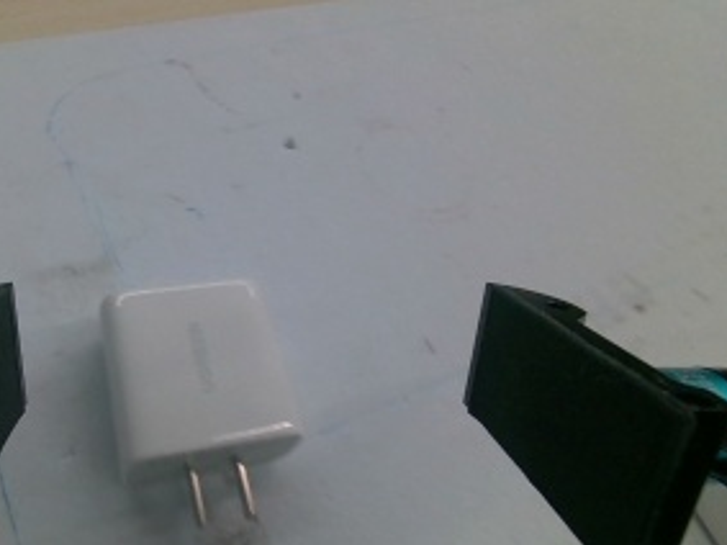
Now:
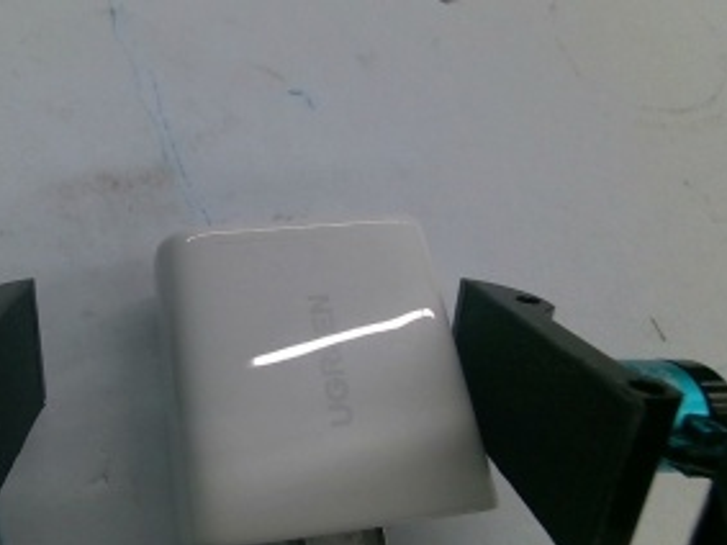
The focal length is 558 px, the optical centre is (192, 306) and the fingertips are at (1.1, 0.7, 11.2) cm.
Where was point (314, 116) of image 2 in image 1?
[202, 224]
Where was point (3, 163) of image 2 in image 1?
[0, 261]
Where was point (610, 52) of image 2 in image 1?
[397, 175]
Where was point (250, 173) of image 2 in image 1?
[161, 261]
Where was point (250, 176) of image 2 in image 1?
[162, 263]
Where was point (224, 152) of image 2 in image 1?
[144, 249]
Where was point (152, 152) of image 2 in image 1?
[98, 251]
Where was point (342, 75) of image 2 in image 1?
[221, 197]
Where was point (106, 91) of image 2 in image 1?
[66, 213]
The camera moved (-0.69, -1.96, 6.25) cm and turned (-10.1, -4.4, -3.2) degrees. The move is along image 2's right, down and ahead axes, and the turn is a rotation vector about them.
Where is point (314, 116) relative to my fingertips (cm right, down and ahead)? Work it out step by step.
In image 1: (202, 224)
Lens distortion: small
With the camera's turn undone = (202, 224) rotated by (10.1, 4.4, 3.2) degrees = (254, 121)
Parallax in x = 254 - 314 = -60 px
Pixels from centre = 254 - 192 = 62 px
Depth = (focal length * move right - pixels from centre * move ahead) / parallax = (558 * (-0.69) - 62 * 6.25) / (-60) = (-385.02 - 387.5) / (-60) = -772.52 / (-60) = 12.9 cm
Right of the camera = (x - centre x) * depth / focal length = (314 - 192) * 12.9 / 558 = 2.8 cm
Down from the camera = (y - centre y) * depth / focal length = (116 - 306) * 12.9 / 558 = -4.4 cm
Offset = (right, down, depth) - fingertips = (2.8, -4.4, 12.9) - (1.1, 0.7, 11.2) = (1.7, -5.1, 1.7) cm
Between the fingers? no
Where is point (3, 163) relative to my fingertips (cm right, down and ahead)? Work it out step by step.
In image 1: (0, 261)
Lens distortion: small
With the camera's turn undone = (0, 261) rotated by (10.1, 4.4, 3.2) degrees = (47, 152)
Parallax in x = 47 - 3 = 44 px
Pixels from centre = 47 - 192 = -145 px
Depth = (focal length * move right - pixels from centre * move ahead) / parallax = (558 * (-0.69) - (-145) * 6.25) / 44 = (-385.02 - (-906.25)) / 44 = 521.23 / 44 = 11.8 cm
Right of the camera = (x - centre x) * depth / focal length = (3 - 192) * 11.8 / 558 = -4.0 cm
Down from the camera = (y - centre y) * depth / focal length = (163 - 306) * 11.8 / 558 = -3.0 cm
Offset = (right, down, depth) - fingertips = (-4.0, -3.0, 11.8) - (1.1, 0.7, 11.2) = (-5.1, -3.7, 0.6) cm
Between the fingers? no
